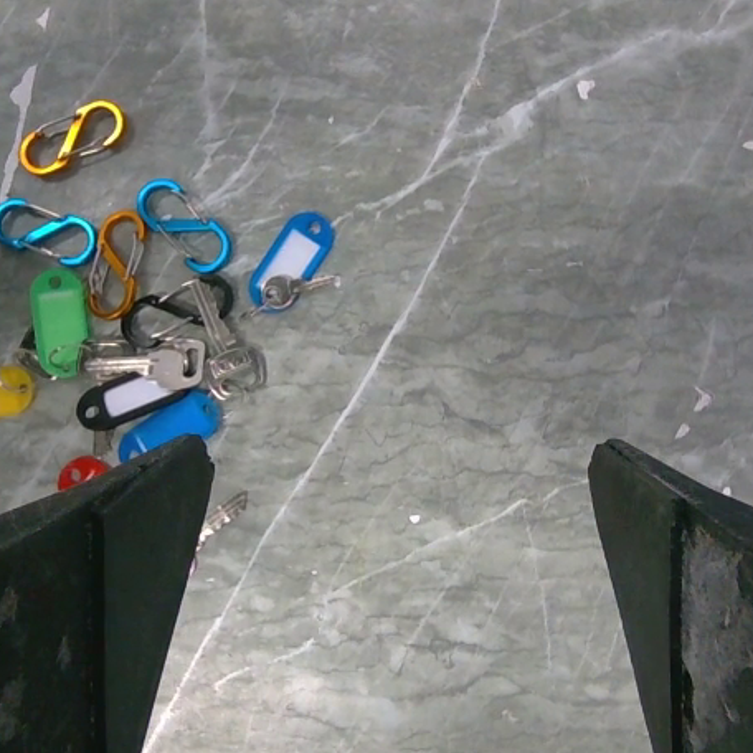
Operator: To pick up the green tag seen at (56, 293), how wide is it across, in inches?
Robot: 1.0 inches
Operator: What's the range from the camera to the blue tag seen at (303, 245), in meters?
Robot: 0.287 meters
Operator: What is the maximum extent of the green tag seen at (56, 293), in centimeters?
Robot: 4.9 centimeters
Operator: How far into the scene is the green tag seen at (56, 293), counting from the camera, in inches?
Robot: 11.3 inches
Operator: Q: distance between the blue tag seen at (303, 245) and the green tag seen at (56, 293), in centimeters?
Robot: 11.2 centimeters
